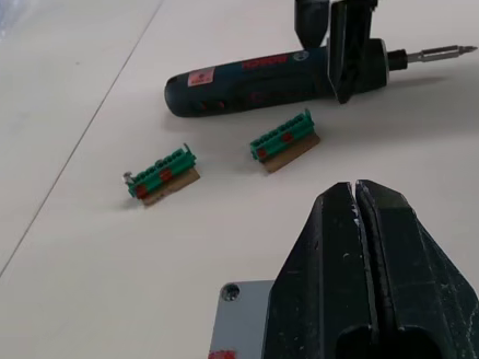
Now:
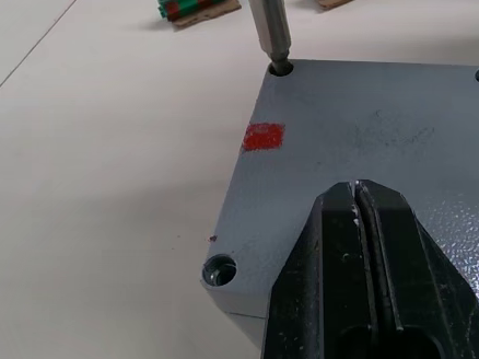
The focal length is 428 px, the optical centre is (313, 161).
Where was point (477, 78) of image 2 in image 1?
hidden
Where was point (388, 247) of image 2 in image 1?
on the gripper
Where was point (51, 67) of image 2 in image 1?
[40, 258]
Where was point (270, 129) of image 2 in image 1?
[226, 356]
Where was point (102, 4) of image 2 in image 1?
[79, 187]
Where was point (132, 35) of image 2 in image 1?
[109, 218]
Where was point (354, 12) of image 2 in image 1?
[295, 173]
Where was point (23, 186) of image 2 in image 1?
out of view
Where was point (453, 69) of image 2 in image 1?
hidden
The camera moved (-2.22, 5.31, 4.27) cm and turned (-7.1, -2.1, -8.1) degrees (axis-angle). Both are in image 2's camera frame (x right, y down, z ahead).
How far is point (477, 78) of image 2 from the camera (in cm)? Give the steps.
In image 1: hidden, so can't triangulate
Depth by eye ≈ 12.6 cm
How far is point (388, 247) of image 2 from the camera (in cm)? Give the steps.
In image 1: it moves with the camera, so can't triangulate
Depth by eye ≈ 7.3 cm
